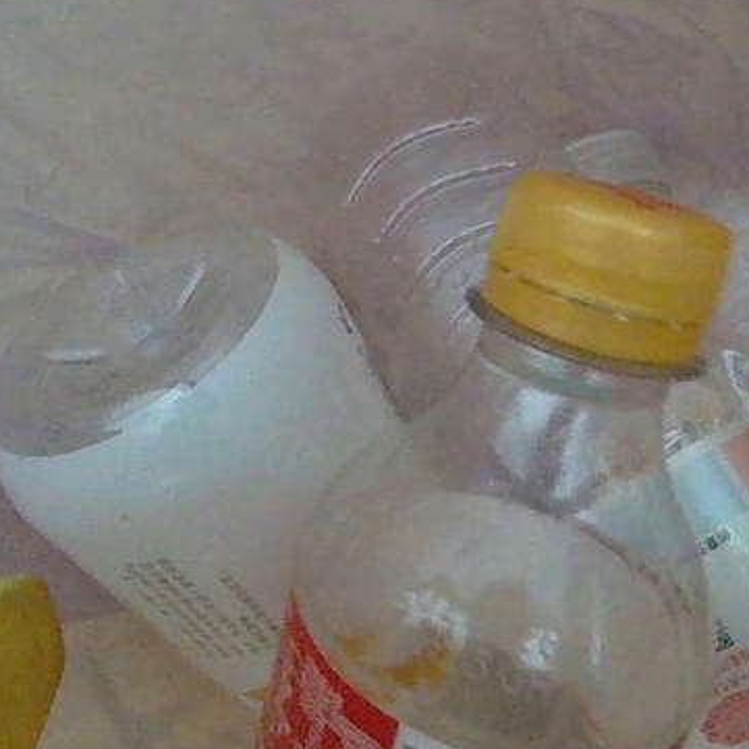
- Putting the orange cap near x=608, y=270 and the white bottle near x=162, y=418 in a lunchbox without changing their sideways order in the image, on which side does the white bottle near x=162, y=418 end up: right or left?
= left
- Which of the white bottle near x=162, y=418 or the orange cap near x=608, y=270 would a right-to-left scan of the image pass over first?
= the orange cap
